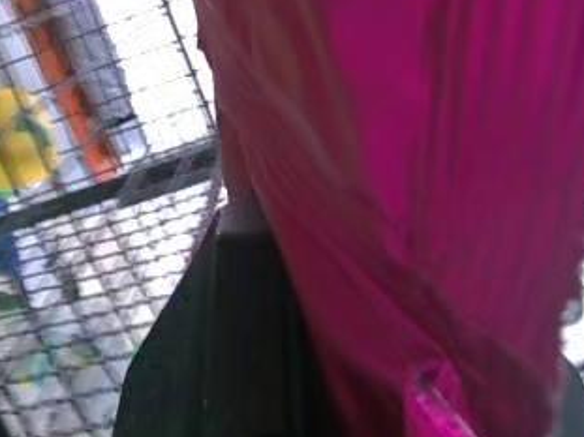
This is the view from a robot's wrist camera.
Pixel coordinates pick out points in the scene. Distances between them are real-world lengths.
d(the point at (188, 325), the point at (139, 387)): 0.7 cm
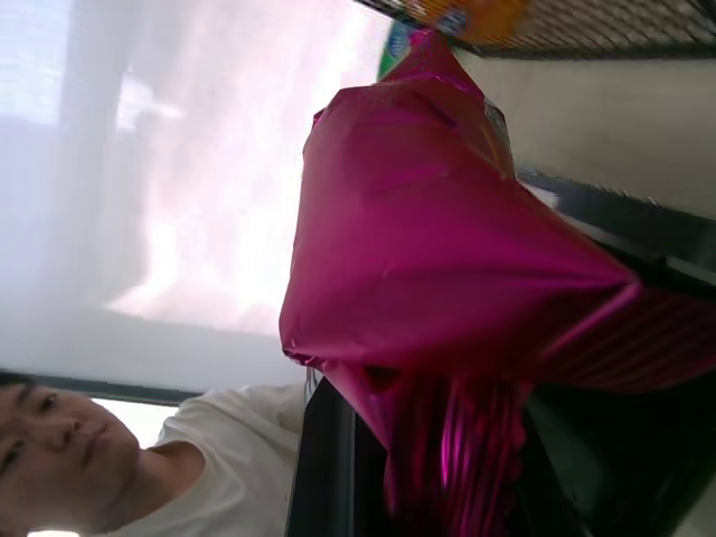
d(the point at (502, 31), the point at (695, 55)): 15.7 cm
